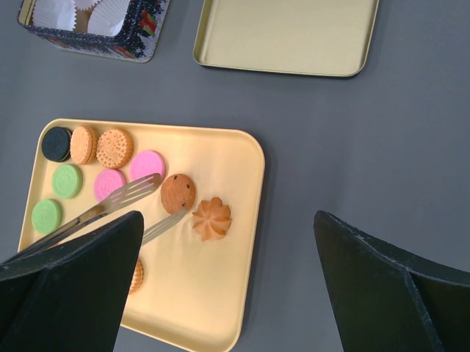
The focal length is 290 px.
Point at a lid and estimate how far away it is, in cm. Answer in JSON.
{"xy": [286, 33], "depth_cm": 29.3}
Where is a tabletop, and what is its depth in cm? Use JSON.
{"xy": [352, 147], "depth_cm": 26.2}
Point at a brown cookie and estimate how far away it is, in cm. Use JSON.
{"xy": [178, 192], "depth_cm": 30.4}
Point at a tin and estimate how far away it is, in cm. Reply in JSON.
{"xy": [143, 29], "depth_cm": 32.1}
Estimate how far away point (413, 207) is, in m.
0.241
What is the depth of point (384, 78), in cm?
25.9
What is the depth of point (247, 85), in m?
0.302
